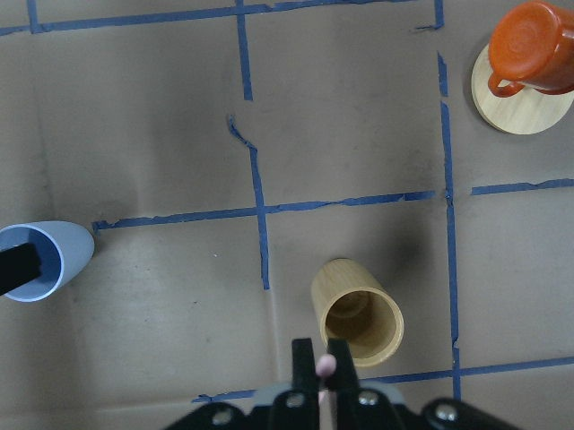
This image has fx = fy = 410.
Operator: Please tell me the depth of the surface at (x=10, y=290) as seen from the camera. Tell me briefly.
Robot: Roughly 38.5 centimeters.
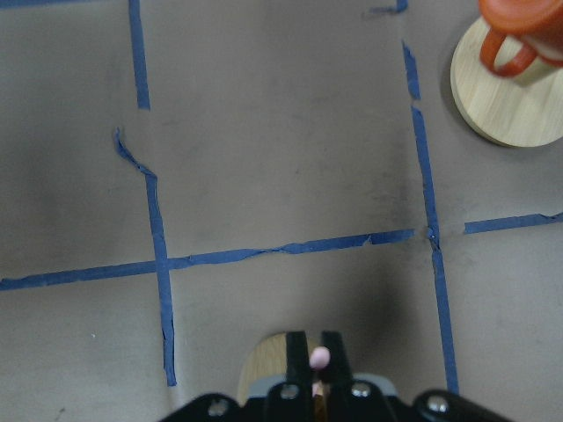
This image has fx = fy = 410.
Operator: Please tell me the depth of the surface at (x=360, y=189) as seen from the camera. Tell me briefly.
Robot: Roughly 35.6 centimeters.
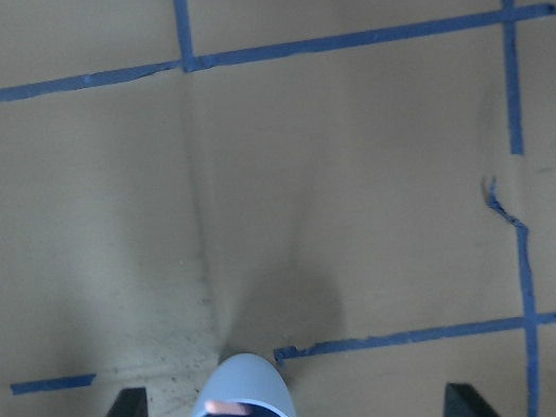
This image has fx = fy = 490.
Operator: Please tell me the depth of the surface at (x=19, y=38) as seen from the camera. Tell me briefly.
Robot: Roughly 36.9 centimeters.
